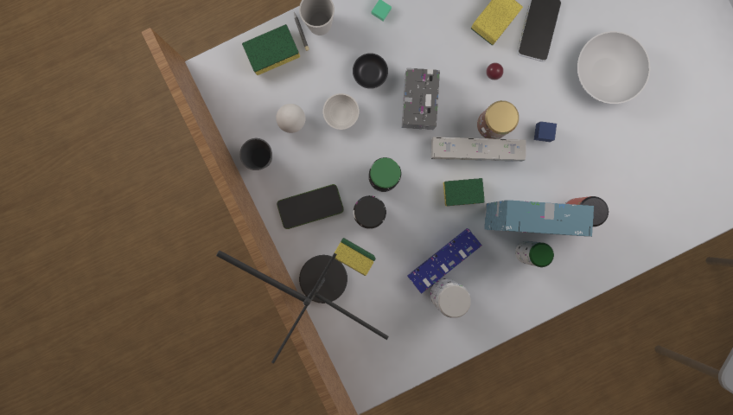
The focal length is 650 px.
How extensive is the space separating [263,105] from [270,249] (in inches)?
13.52

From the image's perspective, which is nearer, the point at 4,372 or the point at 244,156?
the point at 244,156

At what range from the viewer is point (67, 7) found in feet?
7.985

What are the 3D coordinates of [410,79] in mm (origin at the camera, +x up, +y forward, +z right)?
(287, 1466, 98)

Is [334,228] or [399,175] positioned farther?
[334,228]

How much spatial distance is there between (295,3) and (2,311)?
5.167ft

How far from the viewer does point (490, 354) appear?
7.916 ft

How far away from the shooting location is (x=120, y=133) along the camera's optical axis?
2424 millimetres

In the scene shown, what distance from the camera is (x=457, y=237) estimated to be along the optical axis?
4.869 feet

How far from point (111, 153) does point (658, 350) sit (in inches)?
84.25

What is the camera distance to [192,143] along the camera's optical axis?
242.5cm

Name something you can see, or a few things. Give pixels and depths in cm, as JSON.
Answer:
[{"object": "box", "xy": [478, 149], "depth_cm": 148.5}, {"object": "bowl", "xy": [613, 67], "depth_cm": 152.5}, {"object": "block", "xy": [545, 131], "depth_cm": 148.6}]

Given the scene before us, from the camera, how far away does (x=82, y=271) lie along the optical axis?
7.910 feet

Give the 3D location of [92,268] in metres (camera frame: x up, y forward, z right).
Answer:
(-0.225, 2.411, -1.011)

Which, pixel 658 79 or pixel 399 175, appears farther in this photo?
pixel 658 79

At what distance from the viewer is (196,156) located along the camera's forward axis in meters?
2.424

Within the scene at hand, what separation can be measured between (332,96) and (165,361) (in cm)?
139.4

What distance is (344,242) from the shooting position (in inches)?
43.14
